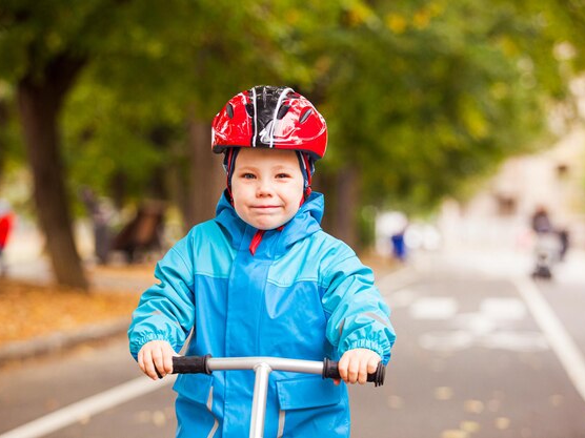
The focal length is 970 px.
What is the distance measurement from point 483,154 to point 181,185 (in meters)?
8.98

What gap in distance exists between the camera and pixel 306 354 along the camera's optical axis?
3000 millimetres

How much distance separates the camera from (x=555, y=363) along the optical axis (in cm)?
975

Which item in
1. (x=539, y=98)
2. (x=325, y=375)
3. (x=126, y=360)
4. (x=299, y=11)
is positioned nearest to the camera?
(x=325, y=375)

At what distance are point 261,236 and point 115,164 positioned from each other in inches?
927

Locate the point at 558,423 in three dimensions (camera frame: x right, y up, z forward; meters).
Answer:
(1.87, -1.44, 6.87)

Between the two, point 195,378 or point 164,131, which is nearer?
point 195,378

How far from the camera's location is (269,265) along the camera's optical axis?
9.80 feet

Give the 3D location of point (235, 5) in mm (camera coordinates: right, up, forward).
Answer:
(-600, 2233, 10185)

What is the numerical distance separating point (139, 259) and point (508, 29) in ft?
38.2

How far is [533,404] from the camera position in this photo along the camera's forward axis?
24.8ft

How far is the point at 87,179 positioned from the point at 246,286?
25581 millimetres

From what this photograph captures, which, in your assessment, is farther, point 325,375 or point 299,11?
point 299,11

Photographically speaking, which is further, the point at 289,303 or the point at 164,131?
the point at 164,131

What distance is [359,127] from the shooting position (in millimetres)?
20960

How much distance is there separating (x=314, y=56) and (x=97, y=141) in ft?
38.2

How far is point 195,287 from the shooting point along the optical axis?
3040 millimetres

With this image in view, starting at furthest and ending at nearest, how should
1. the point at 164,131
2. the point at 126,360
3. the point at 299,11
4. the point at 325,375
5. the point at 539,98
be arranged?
1. the point at 164,131
2. the point at 539,98
3. the point at 299,11
4. the point at 126,360
5. the point at 325,375

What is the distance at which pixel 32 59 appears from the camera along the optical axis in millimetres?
11456

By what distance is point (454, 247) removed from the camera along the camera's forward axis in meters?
67.1

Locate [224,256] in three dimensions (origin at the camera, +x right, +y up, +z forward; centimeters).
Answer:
(-21, -12, 304)

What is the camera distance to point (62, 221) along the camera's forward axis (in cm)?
1456

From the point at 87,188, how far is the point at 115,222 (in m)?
2.03
